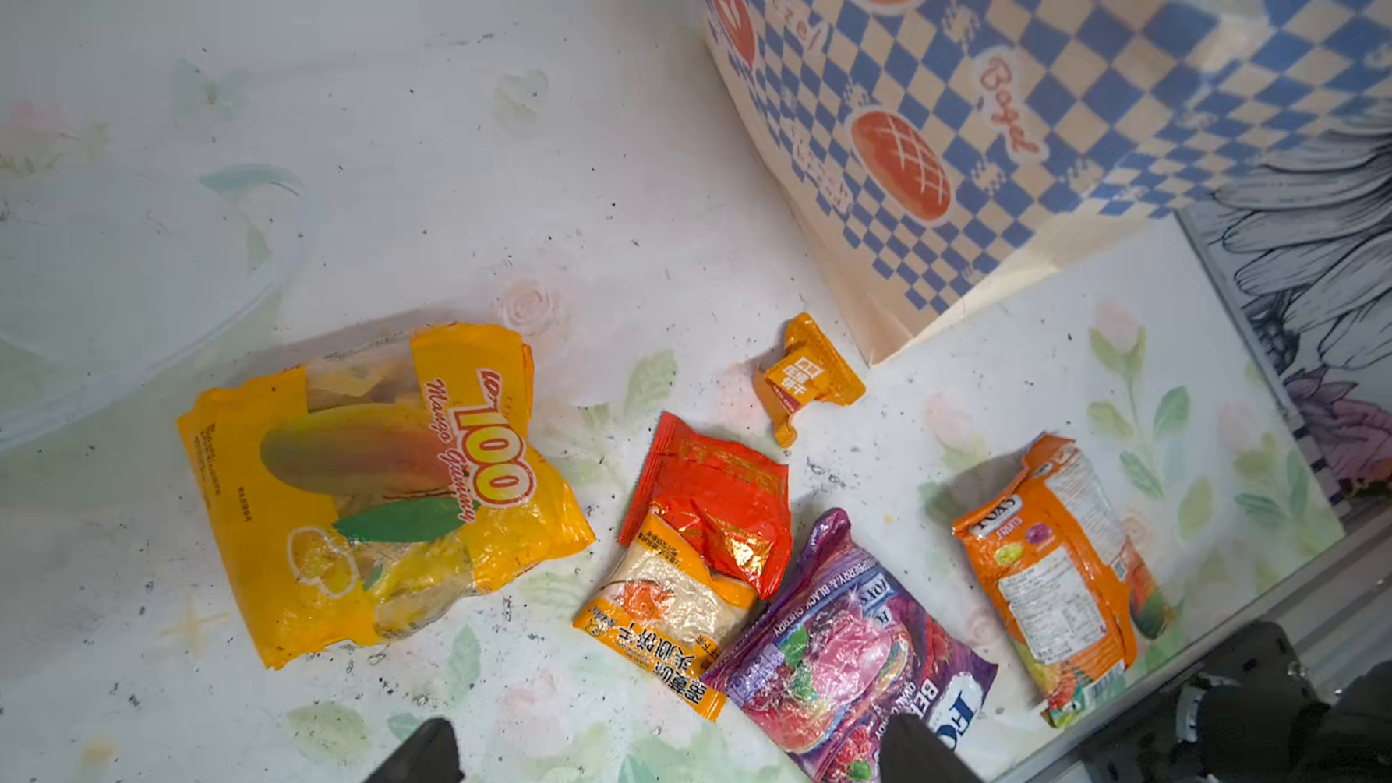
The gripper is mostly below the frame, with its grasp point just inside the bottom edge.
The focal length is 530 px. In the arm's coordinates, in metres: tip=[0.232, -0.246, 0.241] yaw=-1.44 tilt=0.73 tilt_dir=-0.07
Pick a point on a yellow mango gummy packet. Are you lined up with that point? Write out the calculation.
Yellow mango gummy packet: at (374, 493)
Going straight down, the gripper lands at: (602, 643)
Error right in the picture ≈ -0.111 m
Error up in the picture ≈ 0.069 m
Picture right, in the arm's axes = (cos(yaw), sin(yaw)) = (cos(-1.44), sin(-1.44)) = (0.130, -0.991)
Picture up, in the arm's axes = (-sin(yaw), cos(yaw)) = (0.991, 0.130)
Move = error right × picture right + error up × picture up = -0.111 × (0.130, -0.991) + 0.069 × (0.991, 0.130) = (0.054, 0.119) m
New position = tip + move = (0.232, -0.246) + (0.054, 0.119) = (0.286, -0.127) m
Length of the move = √(0.054² + 0.119²) = 0.131 m
Lined up (within 0.02 m)? 0.131 ≥ 0.02, so no
